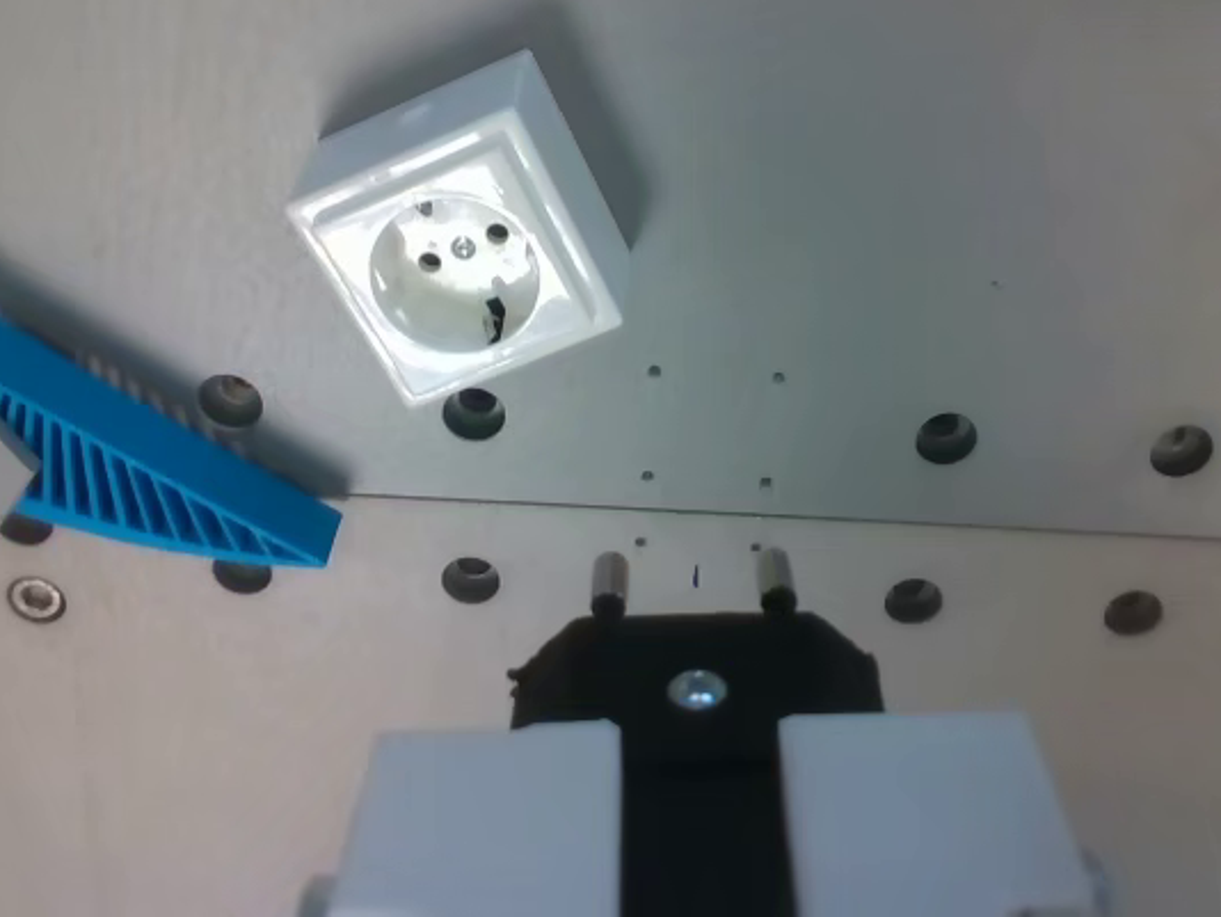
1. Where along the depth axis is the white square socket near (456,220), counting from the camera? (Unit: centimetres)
34.2 cm
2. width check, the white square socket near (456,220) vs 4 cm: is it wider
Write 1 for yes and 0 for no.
1
